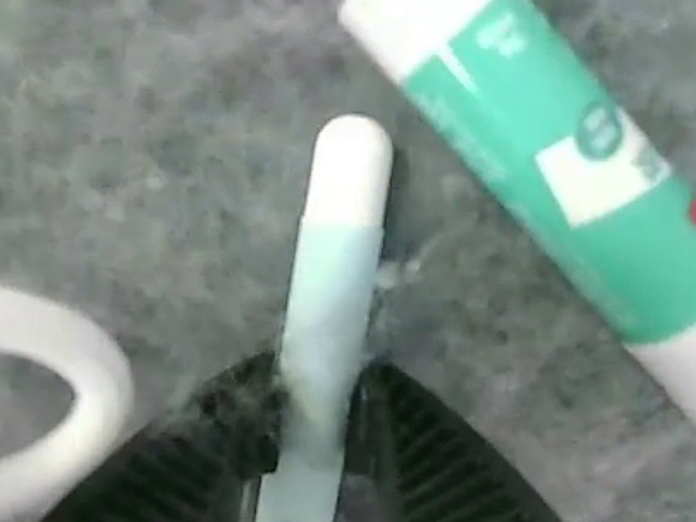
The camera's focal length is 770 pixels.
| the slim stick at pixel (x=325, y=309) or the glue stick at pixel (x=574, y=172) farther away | The slim stick. |
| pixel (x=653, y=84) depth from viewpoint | 10.9 centimetres. |
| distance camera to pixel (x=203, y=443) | 11.0 centimetres. |
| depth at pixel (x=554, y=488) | 12.4 centimetres. |
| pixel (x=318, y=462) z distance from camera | 11.9 centimetres. |
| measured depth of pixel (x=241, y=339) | 12.3 centimetres. |
